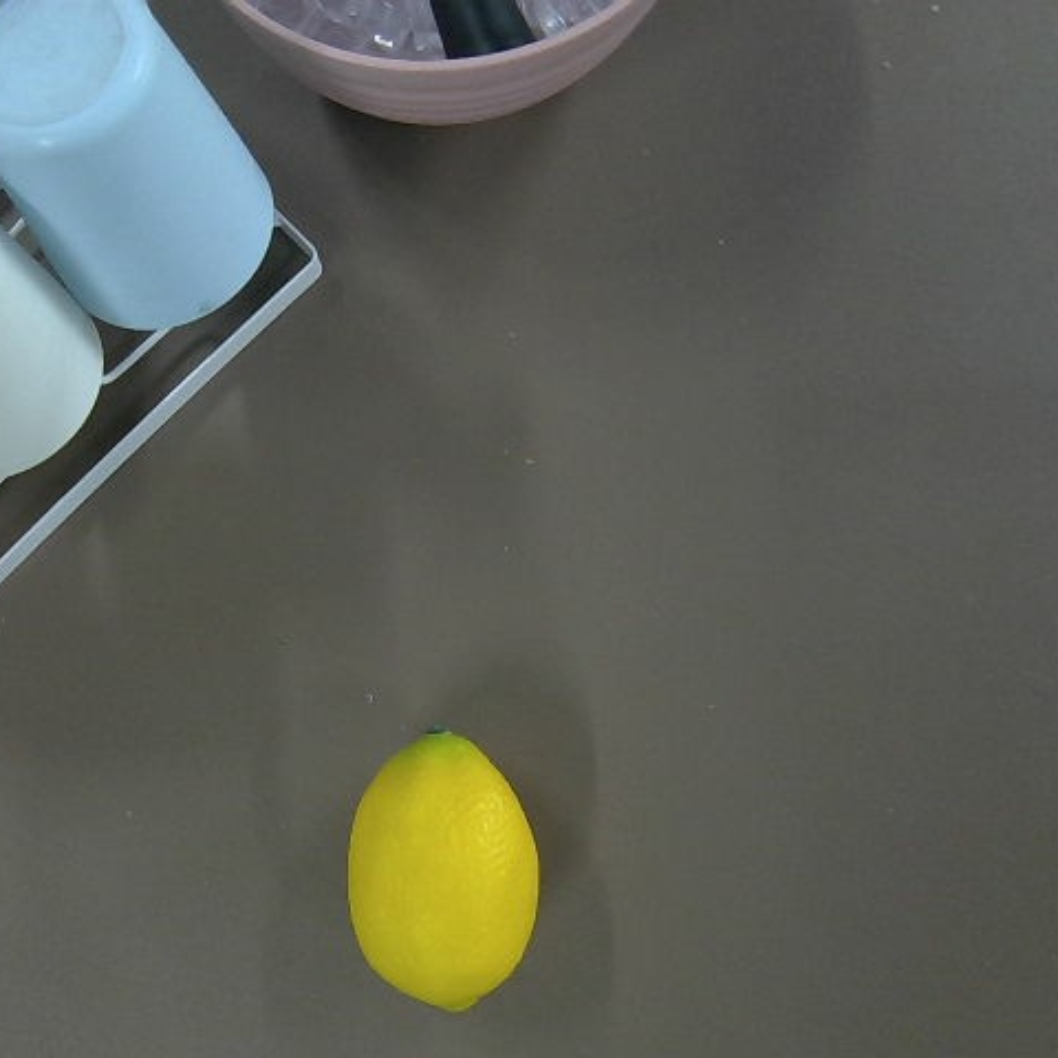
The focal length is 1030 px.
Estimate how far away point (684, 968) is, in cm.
37.2
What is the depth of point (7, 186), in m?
0.29
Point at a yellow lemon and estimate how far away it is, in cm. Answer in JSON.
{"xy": [446, 876], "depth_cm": 33.0}
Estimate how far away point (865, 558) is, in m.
0.39
